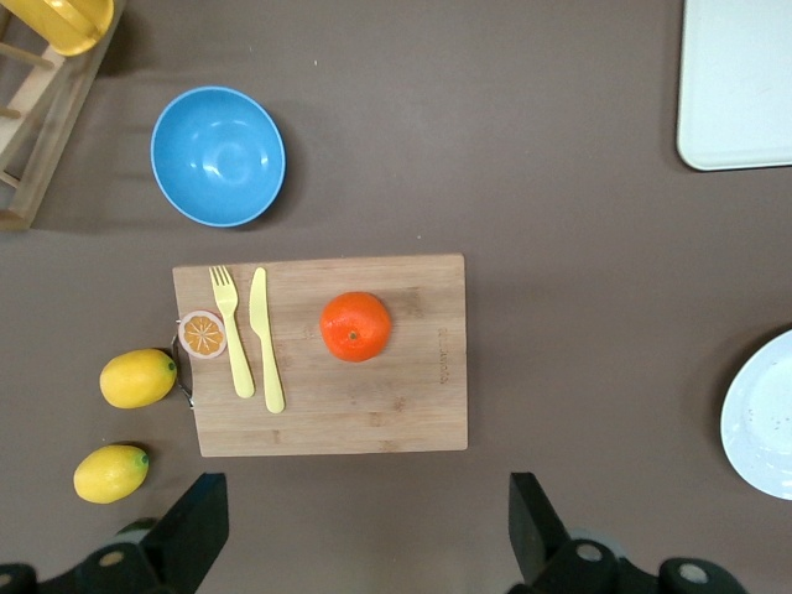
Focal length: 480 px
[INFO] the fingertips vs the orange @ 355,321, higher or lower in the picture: lower
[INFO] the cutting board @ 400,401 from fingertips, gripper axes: right 1.0 cm, down 9.1 cm and forward 39.9 cm
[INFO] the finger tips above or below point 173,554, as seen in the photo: above
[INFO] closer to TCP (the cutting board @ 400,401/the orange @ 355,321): the orange
